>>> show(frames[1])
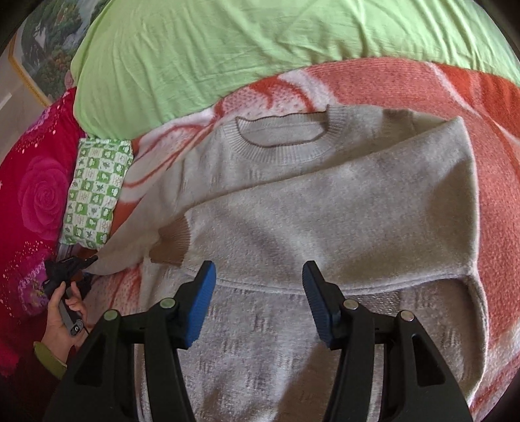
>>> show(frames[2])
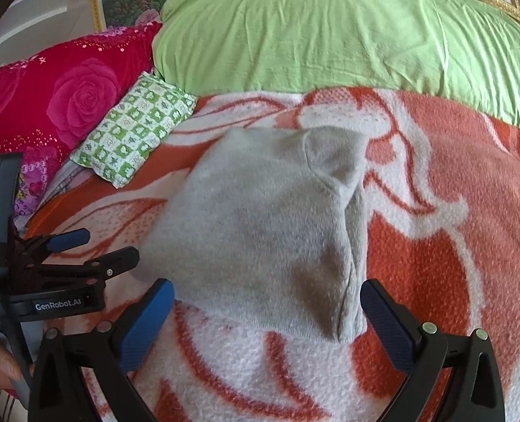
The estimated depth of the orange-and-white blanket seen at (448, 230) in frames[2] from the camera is 7.5 inches.
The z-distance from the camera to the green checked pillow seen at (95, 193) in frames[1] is 17.2 inches.
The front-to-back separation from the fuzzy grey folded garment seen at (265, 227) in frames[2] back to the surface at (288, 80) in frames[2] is 9.7 inches.
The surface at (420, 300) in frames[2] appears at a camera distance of 6.1 inches.
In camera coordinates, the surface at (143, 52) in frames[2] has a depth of 18.4 inches.
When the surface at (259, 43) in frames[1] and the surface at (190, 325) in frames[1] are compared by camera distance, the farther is the surface at (259, 43) in frames[1].
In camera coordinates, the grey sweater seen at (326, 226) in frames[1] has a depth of 7.9 inches.
